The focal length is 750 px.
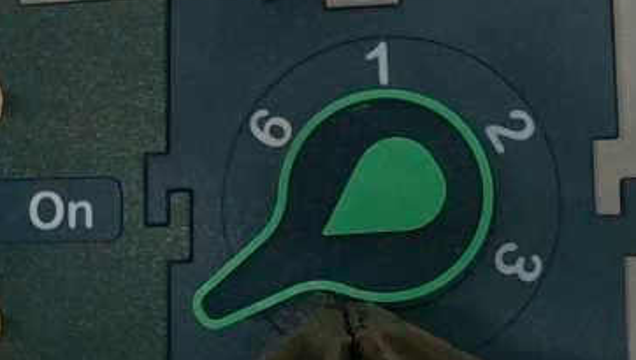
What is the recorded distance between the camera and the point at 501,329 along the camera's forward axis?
15.7 centimetres

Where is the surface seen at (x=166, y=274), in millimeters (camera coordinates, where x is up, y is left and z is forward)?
(-21, 34, 167)

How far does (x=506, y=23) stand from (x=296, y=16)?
46 millimetres

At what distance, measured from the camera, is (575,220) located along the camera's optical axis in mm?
156

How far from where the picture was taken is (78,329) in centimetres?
16.9

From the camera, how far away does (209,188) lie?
0.167m

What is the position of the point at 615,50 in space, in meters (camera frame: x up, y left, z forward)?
(0.027, -0.063, 0.159)

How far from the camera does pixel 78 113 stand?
0.173 meters

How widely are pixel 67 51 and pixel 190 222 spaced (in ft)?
0.164

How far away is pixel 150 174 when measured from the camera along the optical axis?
16.9 cm

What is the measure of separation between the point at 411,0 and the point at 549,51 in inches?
1.23

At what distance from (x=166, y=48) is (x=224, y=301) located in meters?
0.059

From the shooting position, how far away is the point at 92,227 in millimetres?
170

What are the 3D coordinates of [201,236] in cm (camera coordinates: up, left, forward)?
(-1.3, 2.6, 16.6)

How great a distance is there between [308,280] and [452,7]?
0.219ft

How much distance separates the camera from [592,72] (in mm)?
159

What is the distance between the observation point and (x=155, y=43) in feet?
0.563

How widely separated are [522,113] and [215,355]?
0.085 meters
